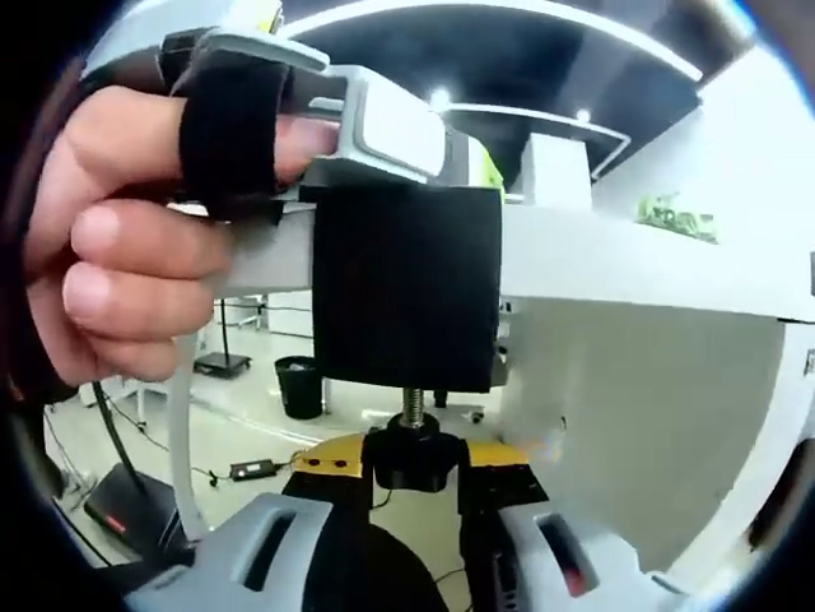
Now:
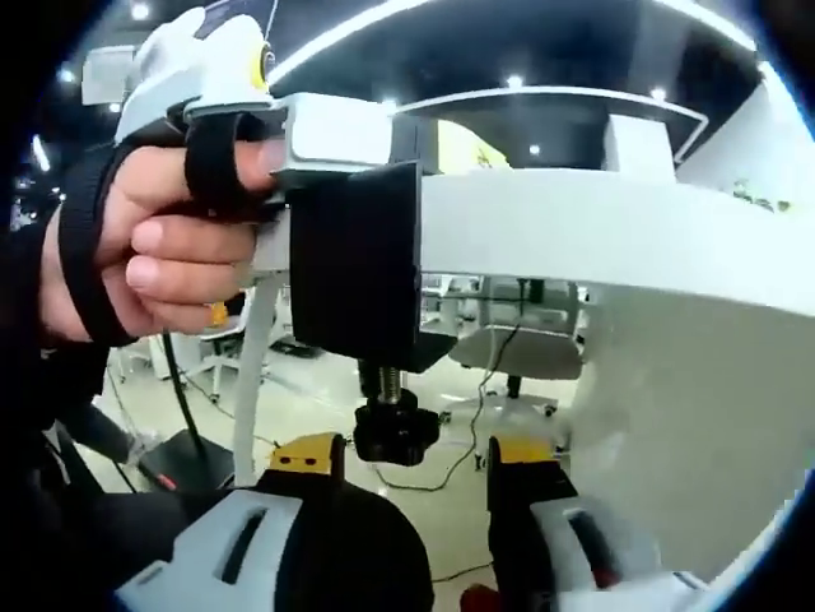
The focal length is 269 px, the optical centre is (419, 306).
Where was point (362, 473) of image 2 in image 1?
hidden
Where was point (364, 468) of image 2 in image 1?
hidden
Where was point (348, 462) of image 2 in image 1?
hidden
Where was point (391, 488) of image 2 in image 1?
hidden
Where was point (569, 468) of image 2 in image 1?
hidden
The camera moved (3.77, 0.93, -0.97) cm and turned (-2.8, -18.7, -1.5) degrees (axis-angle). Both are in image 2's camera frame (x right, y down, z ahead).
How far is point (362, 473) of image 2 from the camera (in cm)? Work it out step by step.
In image 1: hidden, so can't triangulate
Depth ≈ 84.0 cm
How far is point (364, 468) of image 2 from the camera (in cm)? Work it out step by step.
In image 1: hidden, so can't triangulate
Depth ≈ 86.7 cm
